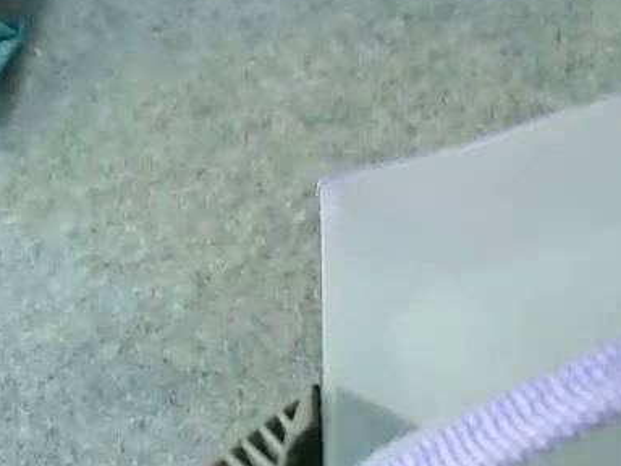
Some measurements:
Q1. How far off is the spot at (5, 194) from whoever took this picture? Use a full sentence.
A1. The z-distance from the camera to the spot at (5, 194) is 39.4 centimeters.

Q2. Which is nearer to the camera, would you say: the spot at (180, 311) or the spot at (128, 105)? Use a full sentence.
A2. Out of the spot at (180, 311) and the spot at (128, 105), closest to the camera is the spot at (180, 311).

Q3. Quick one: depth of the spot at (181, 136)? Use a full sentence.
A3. The distance between the lens and the spot at (181, 136) is 36.6 centimeters.

